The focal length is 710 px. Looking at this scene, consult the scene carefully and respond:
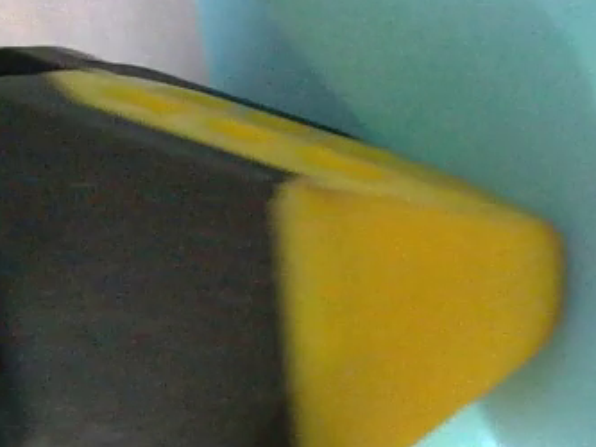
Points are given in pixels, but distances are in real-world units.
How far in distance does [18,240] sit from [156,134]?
17 millimetres

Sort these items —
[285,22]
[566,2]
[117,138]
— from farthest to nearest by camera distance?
1. [285,22]
2. [566,2]
3. [117,138]

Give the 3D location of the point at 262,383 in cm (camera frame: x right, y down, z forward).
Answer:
(-0.3, 1.5, 6.6)

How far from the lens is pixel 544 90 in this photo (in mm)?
88

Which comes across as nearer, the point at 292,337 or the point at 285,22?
the point at 292,337

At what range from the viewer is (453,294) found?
7.3 centimetres

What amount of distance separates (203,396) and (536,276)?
4.0 centimetres

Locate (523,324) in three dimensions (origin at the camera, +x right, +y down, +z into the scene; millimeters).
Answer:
(26, 12, 81)

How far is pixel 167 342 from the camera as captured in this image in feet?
0.219

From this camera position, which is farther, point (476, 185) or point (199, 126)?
point (476, 185)

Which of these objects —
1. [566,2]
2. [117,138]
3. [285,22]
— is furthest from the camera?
[285,22]

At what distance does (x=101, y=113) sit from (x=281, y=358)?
0.092ft

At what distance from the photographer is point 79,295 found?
0.221 ft

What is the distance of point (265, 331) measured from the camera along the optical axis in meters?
0.065

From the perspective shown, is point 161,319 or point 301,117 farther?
point 301,117

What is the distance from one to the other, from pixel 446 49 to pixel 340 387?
0.053 metres

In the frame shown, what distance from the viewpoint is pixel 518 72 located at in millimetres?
91

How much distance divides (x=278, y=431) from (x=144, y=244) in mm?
22

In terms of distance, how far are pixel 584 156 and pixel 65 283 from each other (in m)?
0.062

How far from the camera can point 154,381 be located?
6.8cm

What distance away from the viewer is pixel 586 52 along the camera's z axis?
0.275ft

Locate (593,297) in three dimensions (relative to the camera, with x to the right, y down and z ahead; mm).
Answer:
(37, 9, 88)

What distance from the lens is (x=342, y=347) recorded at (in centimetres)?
6.5
